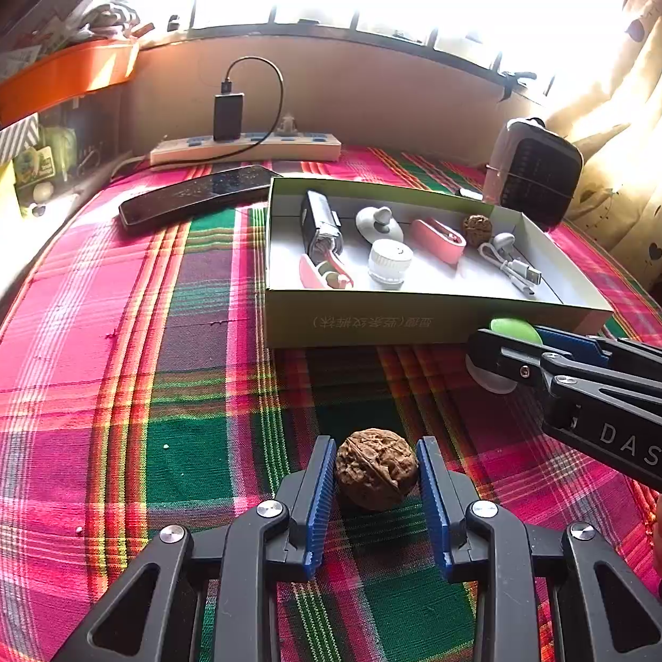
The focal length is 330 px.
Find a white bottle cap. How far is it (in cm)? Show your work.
Position in the image: (391, 259)
Edges: (369, 255), (407, 268)
Span in pixels = √((407 − 369)² + (268 − 255)²) = 40 px
Physical span ≈ 2.5 cm
Distance = focal length × physical span ÷ span in pixels = 330 × 2.5 ÷ 40 = 20.6 cm
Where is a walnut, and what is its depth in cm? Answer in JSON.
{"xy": [376, 463], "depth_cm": 10.3}
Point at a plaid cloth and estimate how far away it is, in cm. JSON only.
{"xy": [133, 403], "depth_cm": 11.8}
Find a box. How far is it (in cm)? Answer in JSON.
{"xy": [441, 302], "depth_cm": 15.1}
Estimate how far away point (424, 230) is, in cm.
24.1
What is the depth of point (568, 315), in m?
0.184
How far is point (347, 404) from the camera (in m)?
0.145
